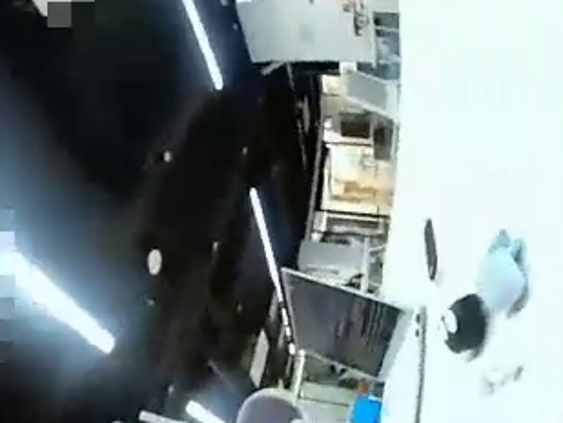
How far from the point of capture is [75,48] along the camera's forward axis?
2245 mm

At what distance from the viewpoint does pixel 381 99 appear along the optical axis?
252.4cm

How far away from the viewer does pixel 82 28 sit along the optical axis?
7.487 feet

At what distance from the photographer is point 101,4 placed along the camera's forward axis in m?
2.422

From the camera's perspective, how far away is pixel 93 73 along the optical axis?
96.60 inches
